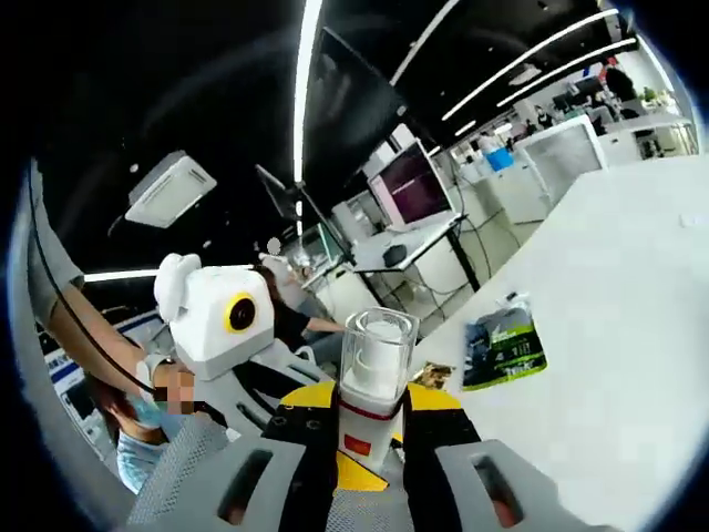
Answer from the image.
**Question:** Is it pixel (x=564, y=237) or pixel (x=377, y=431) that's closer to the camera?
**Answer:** pixel (x=377, y=431)

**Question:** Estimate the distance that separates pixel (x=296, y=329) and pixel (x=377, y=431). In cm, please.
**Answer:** 133.0 centimetres

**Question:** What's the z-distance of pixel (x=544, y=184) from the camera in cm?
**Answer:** 87.7 centimetres

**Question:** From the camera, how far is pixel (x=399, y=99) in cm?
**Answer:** 39.4 centimetres

